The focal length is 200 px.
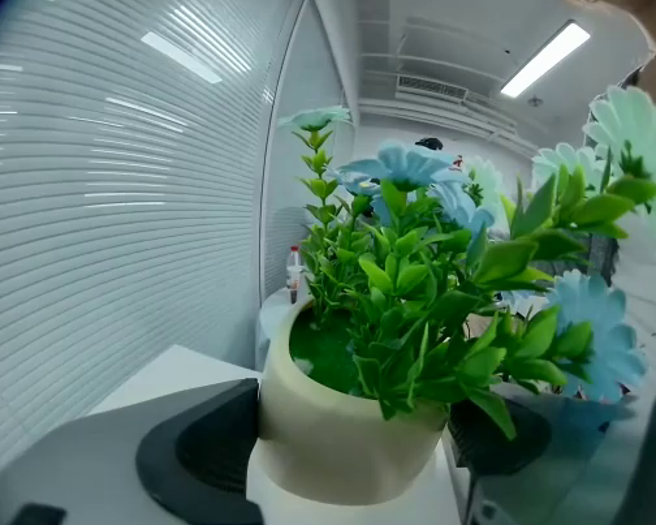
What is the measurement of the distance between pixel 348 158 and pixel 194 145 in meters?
2.364

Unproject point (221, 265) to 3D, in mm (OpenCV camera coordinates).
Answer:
(-383, 5, 681)

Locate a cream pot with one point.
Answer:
[341, 422]

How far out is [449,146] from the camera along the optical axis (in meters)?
2.499

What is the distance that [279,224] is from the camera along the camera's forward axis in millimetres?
1042

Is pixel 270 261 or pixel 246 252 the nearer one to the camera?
pixel 246 252

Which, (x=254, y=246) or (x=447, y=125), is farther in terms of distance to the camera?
(x=447, y=125)

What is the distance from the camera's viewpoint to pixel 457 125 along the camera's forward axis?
2.238 meters

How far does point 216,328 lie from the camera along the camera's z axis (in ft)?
2.193

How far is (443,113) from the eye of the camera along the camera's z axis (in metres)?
2.147

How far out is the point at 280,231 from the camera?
1065 mm

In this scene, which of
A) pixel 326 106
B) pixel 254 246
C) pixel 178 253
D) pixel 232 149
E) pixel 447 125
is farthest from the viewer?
pixel 447 125

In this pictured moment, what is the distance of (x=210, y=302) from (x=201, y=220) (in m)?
0.275

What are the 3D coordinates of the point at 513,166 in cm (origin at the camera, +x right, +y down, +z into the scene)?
(296.5, -169.8, 225.9)

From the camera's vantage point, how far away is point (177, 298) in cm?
50.4

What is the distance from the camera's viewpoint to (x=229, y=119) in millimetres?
565

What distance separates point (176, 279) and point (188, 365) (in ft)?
0.839

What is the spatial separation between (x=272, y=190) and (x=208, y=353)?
29.18 inches
